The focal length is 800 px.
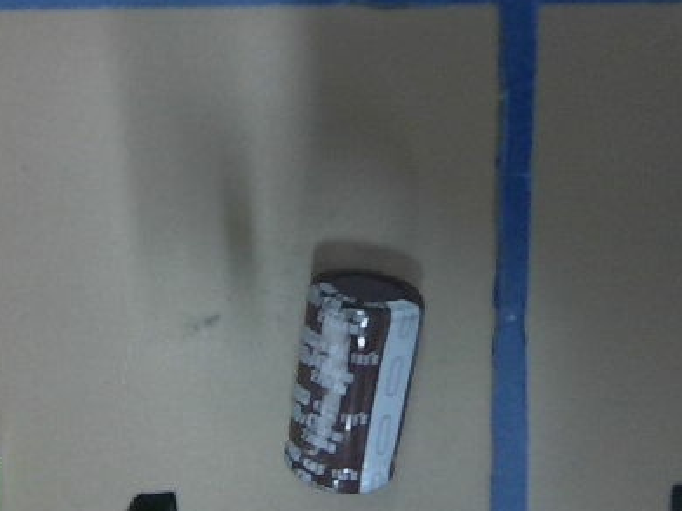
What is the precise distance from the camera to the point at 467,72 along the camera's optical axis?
203 millimetres

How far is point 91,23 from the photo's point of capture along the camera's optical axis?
205 millimetres

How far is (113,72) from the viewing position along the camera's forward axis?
0.209m

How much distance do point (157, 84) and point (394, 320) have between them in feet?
0.284

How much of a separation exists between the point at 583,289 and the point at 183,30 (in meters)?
0.126

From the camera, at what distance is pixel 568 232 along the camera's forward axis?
21.3cm

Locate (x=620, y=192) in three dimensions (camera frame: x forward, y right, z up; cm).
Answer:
(20.9, 7.3, 1.7)

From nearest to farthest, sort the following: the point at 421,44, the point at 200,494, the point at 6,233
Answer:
the point at 421,44 < the point at 6,233 < the point at 200,494

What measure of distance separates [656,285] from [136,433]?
153 mm

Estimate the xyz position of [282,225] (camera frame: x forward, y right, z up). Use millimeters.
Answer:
(218, -16, 8)

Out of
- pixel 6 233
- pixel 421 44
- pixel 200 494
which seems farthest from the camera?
pixel 200 494

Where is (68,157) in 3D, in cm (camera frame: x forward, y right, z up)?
(21.6, -7.3, 2.6)

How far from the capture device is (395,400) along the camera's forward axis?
0.678 feet

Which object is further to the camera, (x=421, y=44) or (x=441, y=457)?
(x=441, y=457)

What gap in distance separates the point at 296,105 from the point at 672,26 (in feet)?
0.317

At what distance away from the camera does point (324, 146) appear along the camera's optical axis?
21.1cm

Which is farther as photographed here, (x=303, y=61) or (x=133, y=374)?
(x=133, y=374)

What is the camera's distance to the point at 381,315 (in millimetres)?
197

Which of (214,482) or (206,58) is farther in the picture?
(214,482)

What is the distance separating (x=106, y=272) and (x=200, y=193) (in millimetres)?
35

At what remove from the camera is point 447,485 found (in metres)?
0.237

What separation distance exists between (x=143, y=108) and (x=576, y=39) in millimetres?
113

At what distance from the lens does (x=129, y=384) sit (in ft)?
0.770
